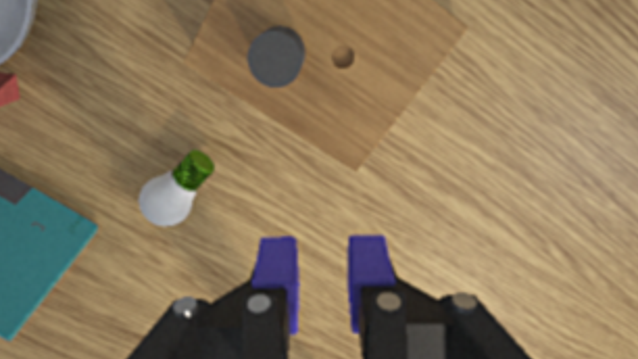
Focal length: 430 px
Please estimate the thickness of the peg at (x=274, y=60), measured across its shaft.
3.4 cm
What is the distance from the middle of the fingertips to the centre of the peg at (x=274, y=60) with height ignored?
4.1 cm
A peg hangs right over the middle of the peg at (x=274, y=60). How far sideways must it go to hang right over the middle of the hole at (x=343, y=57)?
4.3 cm
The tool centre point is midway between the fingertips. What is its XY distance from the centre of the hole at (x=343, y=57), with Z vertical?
1.6 cm
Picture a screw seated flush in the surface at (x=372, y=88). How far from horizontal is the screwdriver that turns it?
90 degrees
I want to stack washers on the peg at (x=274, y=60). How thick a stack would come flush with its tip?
3.2 cm
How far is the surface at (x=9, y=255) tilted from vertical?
31 degrees
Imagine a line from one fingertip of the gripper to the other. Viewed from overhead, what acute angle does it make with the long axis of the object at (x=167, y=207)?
44 degrees
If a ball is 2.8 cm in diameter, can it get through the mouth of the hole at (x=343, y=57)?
No
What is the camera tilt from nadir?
25 degrees
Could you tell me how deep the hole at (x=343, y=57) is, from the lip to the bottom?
0.6 cm
